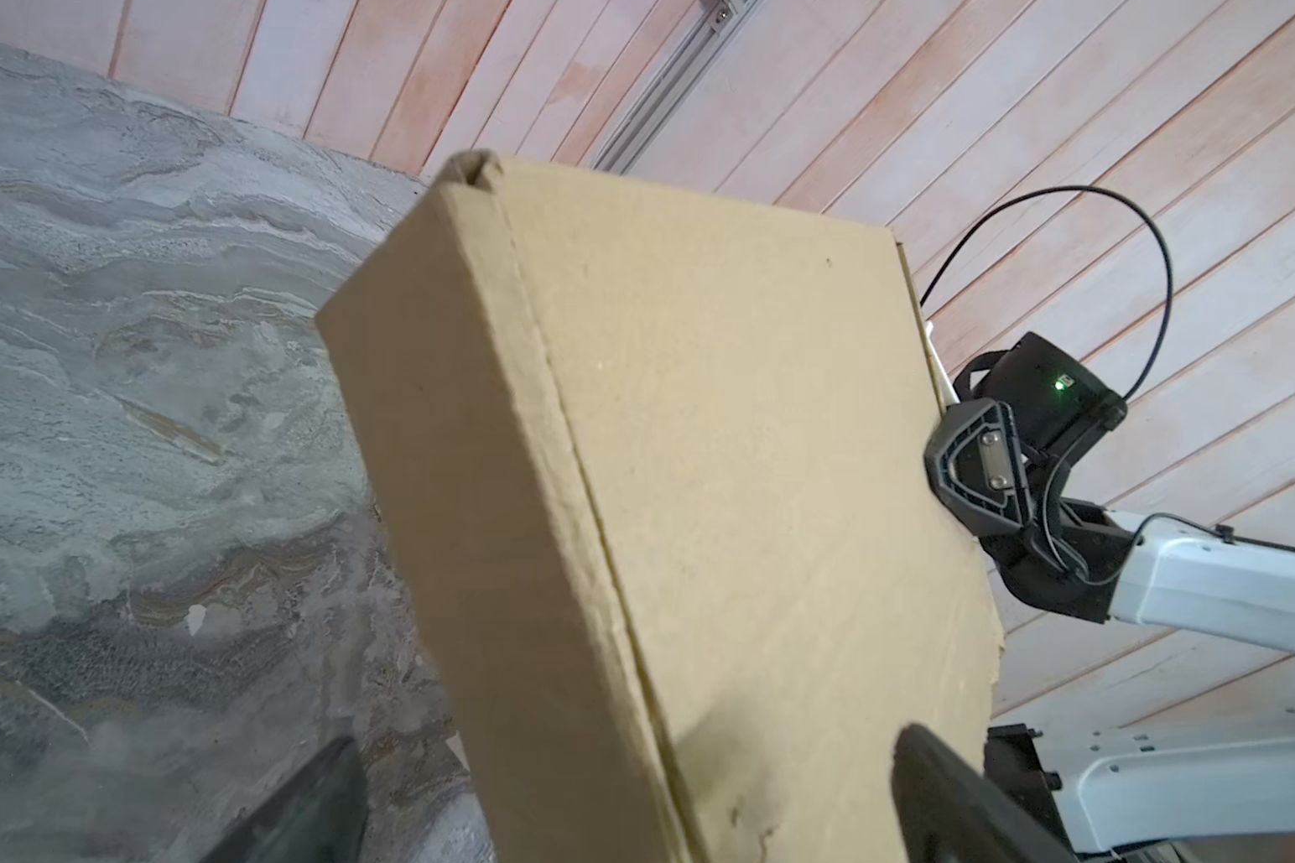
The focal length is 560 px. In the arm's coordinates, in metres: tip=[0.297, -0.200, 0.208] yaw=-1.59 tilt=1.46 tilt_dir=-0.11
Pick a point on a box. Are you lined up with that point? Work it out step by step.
Box: at (641, 396)
Spot straight below the gripper: (622, 765)
Gap right in the image ≈ -0.025 m (measured parallel to the ground, though from here the point appears right of the landing spot)
Gap up in the image ≈ 0.040 m
Image right, in the arm's axes = (cos(yaw), sin(yaw)) = (cos(-1.59), sin(-1.59)) = (-0.019, -1.000)
Image up, in the arm's axes = (-sin(yaw), cos(yaw)) = (1.000, -0.019)
Move = gap right × image right + gap up × image up = -0.025 × (-0.019, -1.000) + 0.040 × (1.000, -0.019) = (0.040, 0.024) m
Goal = tip + move = (0.297, -0.200) + (0.040, 0.024) = (0.337, -0.176) m
Distance to move = √(0.040² + 0.024²) = 0.047 m
Lined up (within 0.02 m)? 0.047 ≥ 0.02, so no
